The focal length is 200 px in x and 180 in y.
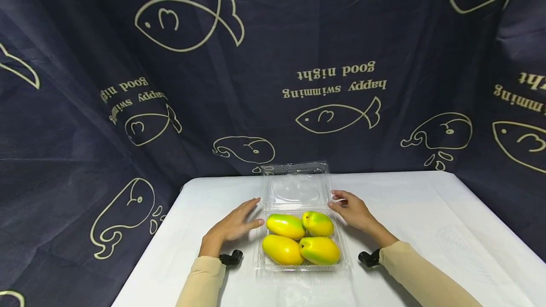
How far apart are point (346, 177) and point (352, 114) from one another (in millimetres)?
304

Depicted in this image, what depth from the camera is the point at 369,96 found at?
51.1cm

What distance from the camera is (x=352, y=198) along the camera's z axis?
0.534 metres

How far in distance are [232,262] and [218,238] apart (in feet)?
0.248

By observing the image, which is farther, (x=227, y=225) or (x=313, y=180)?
(x=313, y=180)

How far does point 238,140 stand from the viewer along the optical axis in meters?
0.638

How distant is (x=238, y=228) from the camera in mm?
506

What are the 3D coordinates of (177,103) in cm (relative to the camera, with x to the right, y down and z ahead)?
(-28.4, -16.6, 59.5)

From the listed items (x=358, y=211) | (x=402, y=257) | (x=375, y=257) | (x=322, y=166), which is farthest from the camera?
(x=322, y=166)

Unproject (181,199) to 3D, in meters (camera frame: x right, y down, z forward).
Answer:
(-0.342, 0.191, 0.746)

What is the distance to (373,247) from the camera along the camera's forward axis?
1.659 feet

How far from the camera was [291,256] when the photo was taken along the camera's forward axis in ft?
1.524

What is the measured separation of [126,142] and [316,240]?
0.580 m

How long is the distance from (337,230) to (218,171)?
0.491 meters

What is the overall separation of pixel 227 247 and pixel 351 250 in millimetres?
332

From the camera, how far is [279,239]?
499 millimetres

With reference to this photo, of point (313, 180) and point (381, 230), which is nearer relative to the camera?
point (381, 230)

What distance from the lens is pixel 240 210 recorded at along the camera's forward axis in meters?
0.558

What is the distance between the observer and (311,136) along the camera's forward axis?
602 millimetres

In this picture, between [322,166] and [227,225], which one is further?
[322,166]

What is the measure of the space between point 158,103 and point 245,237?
1.771 ft

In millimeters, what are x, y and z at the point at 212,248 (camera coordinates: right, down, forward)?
(-144, 250, 472)

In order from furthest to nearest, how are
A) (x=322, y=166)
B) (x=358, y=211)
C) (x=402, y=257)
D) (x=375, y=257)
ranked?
(x=322, y=166) > (x=358, y=211) > (x=375, y=257) > (x=402, y=257)
